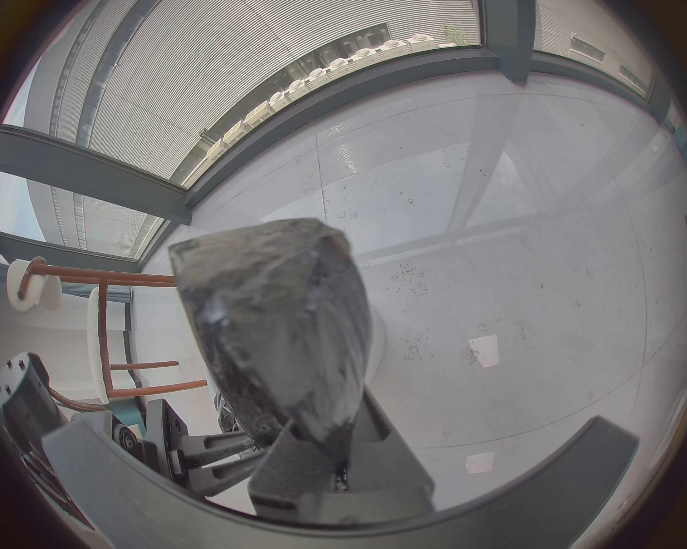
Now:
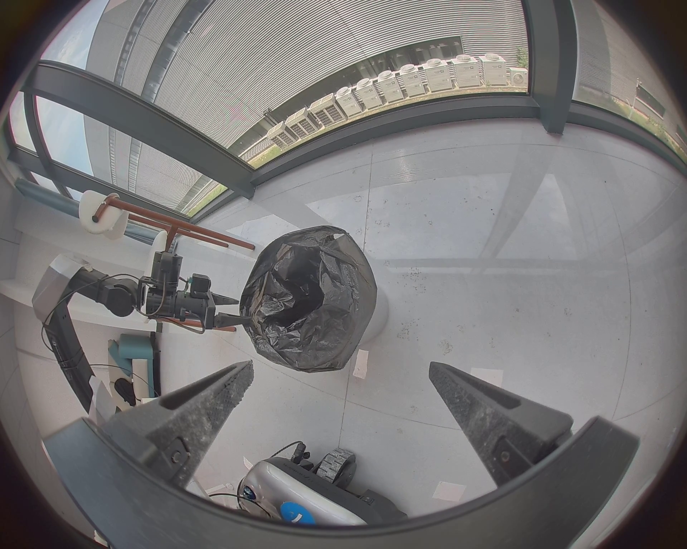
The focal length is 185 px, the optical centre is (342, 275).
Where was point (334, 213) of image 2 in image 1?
[284, 215]
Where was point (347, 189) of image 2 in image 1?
[294, 184]
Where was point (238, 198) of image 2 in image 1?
[177, 227]
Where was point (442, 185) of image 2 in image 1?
[412, 152]
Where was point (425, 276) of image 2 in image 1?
[422, 271]
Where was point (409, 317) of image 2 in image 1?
[415, 331]
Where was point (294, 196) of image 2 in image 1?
[234, 208]
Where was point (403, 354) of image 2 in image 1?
[418, 377]
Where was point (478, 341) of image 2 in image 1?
[507, 337]
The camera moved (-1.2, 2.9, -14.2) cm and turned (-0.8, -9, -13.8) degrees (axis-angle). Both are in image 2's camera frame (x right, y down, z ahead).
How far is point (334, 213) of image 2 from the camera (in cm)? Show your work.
In image 1: (284, 215)
Lens distortion: small
Corrected for the turn = (284, 215) rotated by (0.8, 9, 13.8) degrees = (330, 206)
Shift in y = 206 − 213 = -7 px, too small to triangulate
Depth by eye ≈ 64.4 cm
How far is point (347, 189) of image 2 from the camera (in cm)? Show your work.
In image 1: (294, 184)
Lens distortion: too large to triangulate
Depth by eye ≈ 63.6 cm
